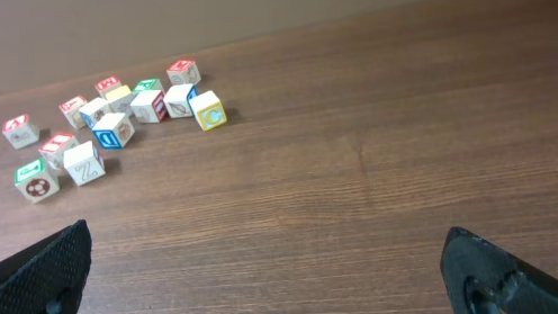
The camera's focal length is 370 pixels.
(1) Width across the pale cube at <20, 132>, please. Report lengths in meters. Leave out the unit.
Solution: 0.04
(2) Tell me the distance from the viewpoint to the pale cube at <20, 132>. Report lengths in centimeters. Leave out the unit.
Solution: 47
